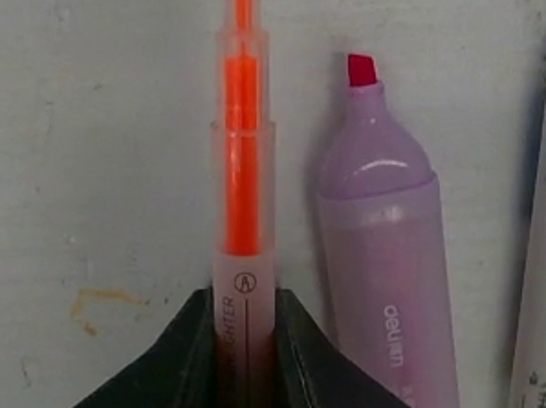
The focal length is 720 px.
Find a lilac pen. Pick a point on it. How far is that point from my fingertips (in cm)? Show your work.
Where the fingertips would meet: pixel (242, 270), depth ≈ 14.9 cm
Lilac pen: pixel (378, 198), depth ≈ 14.1 cm
Ahead = object depth − fingertip depth = 14.1 − 14.9 = -0.8 cm
Right of the fingertips ≈ 2.7 cm
Down from the fingertips ≈ -1.5 cm
Total distance = √(ahead² + right² + down²) = √((-0.8)² + 2.7² + (-1.5)²) = 3.2 cm
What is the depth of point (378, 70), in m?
0.14
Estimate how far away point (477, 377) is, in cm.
16.3
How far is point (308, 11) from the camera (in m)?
0.14
